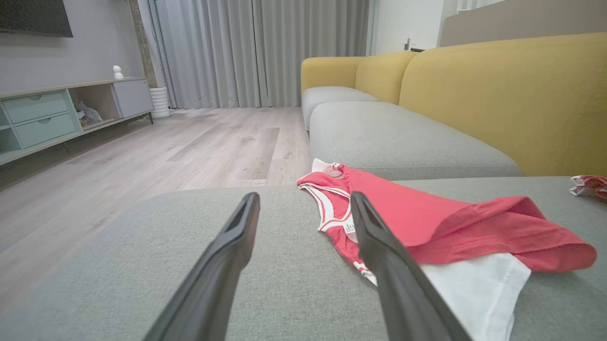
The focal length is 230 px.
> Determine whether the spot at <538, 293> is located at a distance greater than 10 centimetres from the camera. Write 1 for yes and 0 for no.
1
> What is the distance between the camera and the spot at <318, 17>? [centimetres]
309.0 centimetres.
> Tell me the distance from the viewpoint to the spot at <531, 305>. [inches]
7.6 inches.
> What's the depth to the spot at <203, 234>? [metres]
0.303 metres.
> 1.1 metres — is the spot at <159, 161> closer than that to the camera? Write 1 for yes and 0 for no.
0
